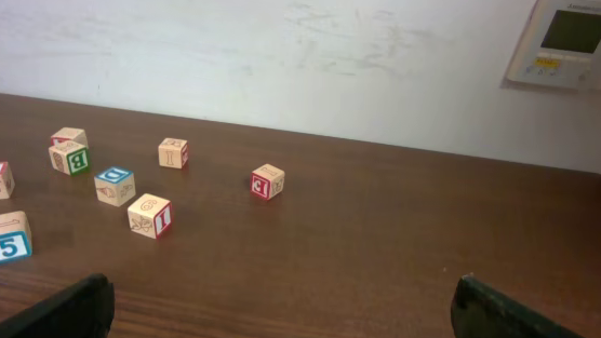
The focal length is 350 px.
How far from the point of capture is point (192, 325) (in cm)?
27.2

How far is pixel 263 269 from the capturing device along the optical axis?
33.4 cm

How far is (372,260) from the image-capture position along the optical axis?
0.369m

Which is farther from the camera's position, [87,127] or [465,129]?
[465,129]

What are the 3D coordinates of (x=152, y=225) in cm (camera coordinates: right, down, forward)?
(-14.5, 5.5, 33.6)

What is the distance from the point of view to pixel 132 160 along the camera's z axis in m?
0.468

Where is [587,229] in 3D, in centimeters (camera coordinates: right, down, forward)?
(38.5, 8.1, 49.0)

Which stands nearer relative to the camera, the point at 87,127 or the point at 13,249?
the point at 13,249

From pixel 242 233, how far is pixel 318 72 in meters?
0.326

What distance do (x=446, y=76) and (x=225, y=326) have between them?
1.682 ft

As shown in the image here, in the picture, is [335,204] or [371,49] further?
[371,49]

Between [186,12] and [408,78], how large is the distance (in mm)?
374

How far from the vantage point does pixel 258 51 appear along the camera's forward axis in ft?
1.869

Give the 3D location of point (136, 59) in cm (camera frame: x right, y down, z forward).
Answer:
(-28.0, -18.7, 58.0)

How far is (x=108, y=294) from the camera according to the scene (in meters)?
0.092

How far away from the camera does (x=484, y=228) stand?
45.5 cm

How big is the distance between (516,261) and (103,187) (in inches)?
18.39

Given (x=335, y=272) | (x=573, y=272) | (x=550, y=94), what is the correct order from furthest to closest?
(x=550, y=94), (x=573, y=272), (x=335, y=272)

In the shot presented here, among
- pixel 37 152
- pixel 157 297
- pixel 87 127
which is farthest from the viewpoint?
pixel 87 127

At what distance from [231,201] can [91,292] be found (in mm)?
341

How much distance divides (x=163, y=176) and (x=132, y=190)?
0.185ft

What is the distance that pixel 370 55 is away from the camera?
571 mm

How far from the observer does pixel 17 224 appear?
293 mm
